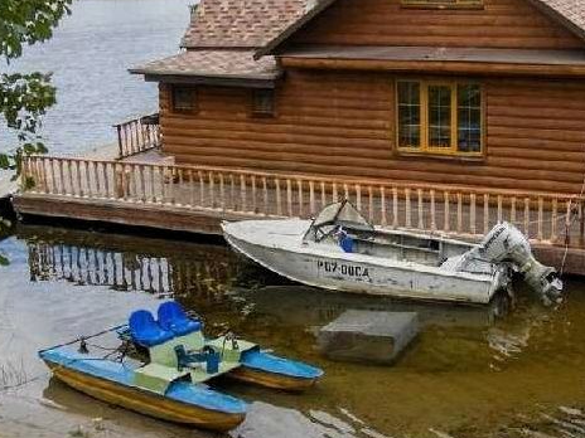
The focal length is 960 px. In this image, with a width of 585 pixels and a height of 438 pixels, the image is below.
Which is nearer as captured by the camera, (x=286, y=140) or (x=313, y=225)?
(x=313, y=225)

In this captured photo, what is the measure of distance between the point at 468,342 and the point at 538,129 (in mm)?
5084

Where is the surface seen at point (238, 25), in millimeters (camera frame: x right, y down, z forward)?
(-1168, -4229, 20870)

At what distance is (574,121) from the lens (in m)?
16.5

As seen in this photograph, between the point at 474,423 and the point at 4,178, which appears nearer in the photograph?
the point at 474,423

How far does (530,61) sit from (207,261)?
670 cm

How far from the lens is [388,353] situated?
12767 millimetres

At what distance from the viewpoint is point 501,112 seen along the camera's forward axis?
17.0 m

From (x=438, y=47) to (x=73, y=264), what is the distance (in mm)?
7747

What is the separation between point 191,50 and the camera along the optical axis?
815 inches

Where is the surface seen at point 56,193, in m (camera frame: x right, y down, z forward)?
(-4.68, -0.53, 19.46)

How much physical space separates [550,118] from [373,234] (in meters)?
3.94

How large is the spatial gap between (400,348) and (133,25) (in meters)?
60.4

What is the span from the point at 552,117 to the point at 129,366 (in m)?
8.75

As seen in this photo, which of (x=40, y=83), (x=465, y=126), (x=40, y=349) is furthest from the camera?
(x=465, y=126)

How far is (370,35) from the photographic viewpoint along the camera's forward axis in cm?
1813

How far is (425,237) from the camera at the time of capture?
1506 centimetres

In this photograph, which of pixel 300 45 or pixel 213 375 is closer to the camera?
pixel 213 375

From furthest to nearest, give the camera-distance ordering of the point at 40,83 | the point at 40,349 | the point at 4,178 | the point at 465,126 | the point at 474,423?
1. the point at 4,178
2. the point at 465,126
3. the point at 40,349
4. the point at 474,423
5. the point at 40,83

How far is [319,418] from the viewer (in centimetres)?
1150

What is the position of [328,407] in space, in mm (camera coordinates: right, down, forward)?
(443, 2262, 11766)

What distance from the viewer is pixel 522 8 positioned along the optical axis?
54.8ft

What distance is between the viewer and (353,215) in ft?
51.2
